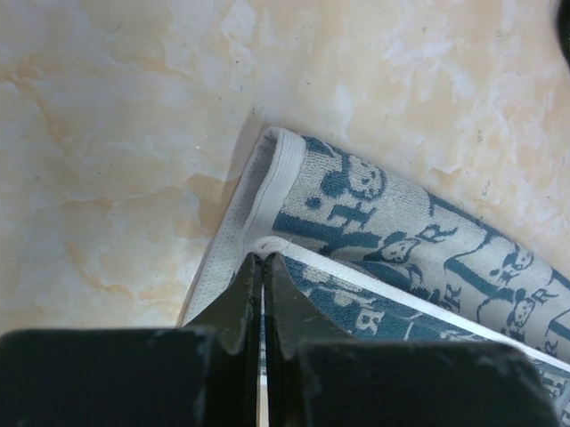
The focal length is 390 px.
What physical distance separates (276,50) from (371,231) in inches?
4.07

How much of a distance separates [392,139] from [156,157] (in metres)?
0.131

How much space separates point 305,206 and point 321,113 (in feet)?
0.160

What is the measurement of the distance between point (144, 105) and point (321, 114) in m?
0.086

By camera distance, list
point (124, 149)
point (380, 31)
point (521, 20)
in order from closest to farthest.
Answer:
point (124, 149) < point (380, 31) < point (521, 20)

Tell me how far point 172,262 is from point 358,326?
0.116 meters

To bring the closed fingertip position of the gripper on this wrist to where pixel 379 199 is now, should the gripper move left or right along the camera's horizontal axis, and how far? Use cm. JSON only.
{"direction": "right", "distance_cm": 5.7}

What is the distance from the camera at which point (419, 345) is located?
0.033 m

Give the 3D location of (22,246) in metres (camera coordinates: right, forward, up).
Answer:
(-0.101, 0.142, -0.013)

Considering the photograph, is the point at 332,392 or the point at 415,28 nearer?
the point at 332,392

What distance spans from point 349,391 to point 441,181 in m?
0.237

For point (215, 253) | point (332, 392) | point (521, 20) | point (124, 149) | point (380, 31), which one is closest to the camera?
point (332, 392)

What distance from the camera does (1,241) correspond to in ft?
0.453

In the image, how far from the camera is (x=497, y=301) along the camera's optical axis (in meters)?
0.292

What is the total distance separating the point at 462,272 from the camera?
262 mm

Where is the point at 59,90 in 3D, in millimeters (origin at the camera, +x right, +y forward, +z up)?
(-84, 137, 46)

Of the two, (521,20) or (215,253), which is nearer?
(215,253)

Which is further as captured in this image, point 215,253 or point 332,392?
point 215,253

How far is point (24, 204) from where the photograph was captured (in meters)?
0.139

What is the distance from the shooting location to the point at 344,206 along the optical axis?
192 millimetres

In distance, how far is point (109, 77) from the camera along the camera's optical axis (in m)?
0.144

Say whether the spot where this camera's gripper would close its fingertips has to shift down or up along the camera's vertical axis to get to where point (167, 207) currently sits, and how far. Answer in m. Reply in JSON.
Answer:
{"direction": "up", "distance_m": 0.022}

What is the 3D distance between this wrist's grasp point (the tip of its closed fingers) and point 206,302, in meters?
0.048

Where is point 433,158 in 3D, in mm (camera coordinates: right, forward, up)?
(90, 239, 33)

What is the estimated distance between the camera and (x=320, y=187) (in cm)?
18.1

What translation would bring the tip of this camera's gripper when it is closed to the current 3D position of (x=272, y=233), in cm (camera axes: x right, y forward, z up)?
(0.2, 3.2, 1.0)

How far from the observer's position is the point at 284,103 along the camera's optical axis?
18.3 cm
